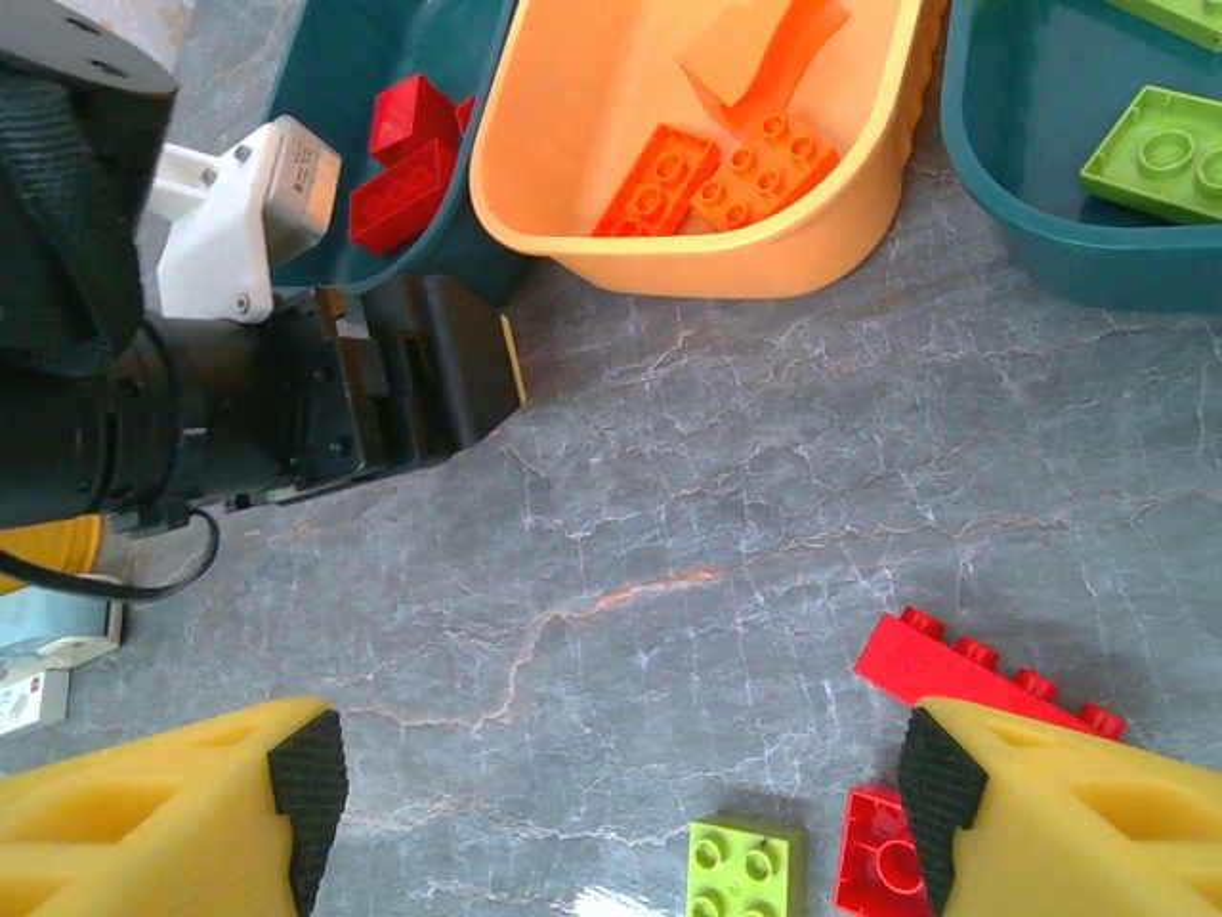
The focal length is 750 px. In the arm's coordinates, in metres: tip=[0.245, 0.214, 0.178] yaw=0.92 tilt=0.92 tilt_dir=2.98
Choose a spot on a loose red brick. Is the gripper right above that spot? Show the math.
Loose red brick: at (984, 671)
Where the gripper would land: (904, 714)
Gap right in the picture ≈ 0.028 m
Gap up in the picture ≈ 0.011 m
Picture right, in the arm's axes = (cos(yaw), sin(yaw)) = (cos(0.92), sin(0.92)) = (0.606, 0.796)
Picture up, in the arm's axes = (-sin(yaw), cos(yaw)) = (-0.796, 0.606)
Move = gap right * picture right + gap up * picture up = 0.028 * (0.606, 0.796) + 0.011 * (-0.796, 0.606) = (0.008, 0.029) m
Goal = tip + move = (0.245, 0.214) + (0.008, 0.029) = (0.253, 0.243) m
Length of the move = sqrt(0.008^2 + 0.029^2) = 0.030 m
Lined up (within 0.02 m)? 0.030 >= 0.02, so no
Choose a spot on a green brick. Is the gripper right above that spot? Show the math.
Green brick: at (745, 870)
Where the gripper would land: (904, 714)
Gap right in the picture ≈ -0.045 m
Gap up in the picture ≈ -0.043 m
Picture right, in the arm's axes = (cos(yaw), sin(yaw)) = (cos(0.92), sin(0.92)) = (0.606, 0.796)
Picture up, in the arm's axes = (-sin(yaw), cos(yaw)) = (-0.796, 0.606)
Move = gap right * picture right + gap up * picture up = -0.045 * (0.606, 0.796) + (-0.043) * (-0.796, 0.606) = (0.007, -0.062) m
Goal = tip + move = (0.245, 0.214) + (0.007, -0.062) = (0.252, 0.152) m
Length of the move = sqrt(0.007^2 + (-0.062)^2) = 0.062 m
Lined up (within 0.02 m)? 0.062 >= 0.02, so no
